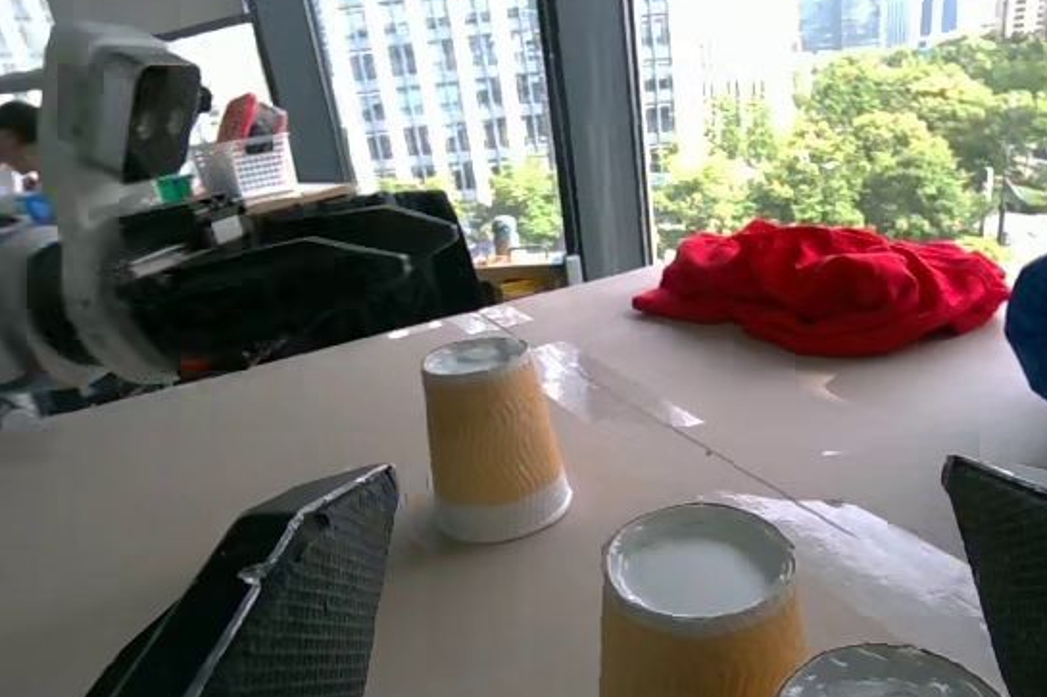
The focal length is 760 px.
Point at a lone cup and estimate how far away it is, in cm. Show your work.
Position in the image: (492, 436)
Edge pixels: (462, 340), (512, 541)
Apparent span = √((512 − 462)² + (541 − 340)²) = 207 px
Real span ≈ 10.2 cm
Distance = focal length × real span / apparent span = 760 × 10.2 / 207 = 37.4 cm
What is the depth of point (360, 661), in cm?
8.5
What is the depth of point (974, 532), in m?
0.093
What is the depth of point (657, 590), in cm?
19.8
